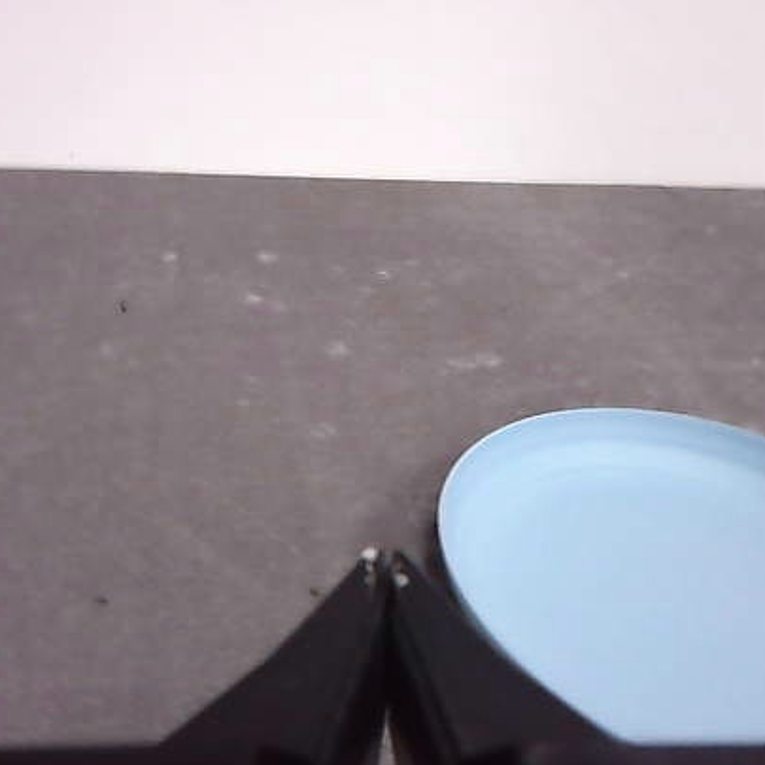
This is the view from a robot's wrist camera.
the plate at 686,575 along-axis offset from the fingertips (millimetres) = 177
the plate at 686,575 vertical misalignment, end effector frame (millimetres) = down by 107
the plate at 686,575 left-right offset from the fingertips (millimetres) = right by 118
